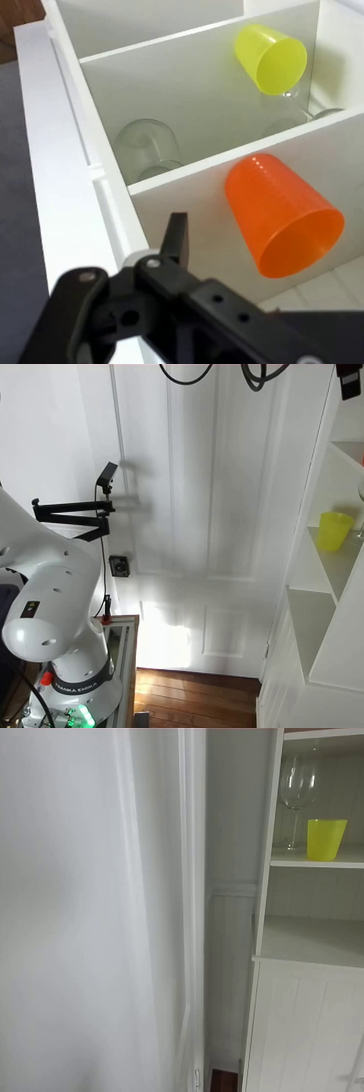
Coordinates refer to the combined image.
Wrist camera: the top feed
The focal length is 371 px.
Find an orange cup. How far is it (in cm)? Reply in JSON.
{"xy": [269, 202], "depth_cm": 28.1}
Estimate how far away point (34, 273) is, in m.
2.188
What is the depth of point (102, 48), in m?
0.696
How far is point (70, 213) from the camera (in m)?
0.707
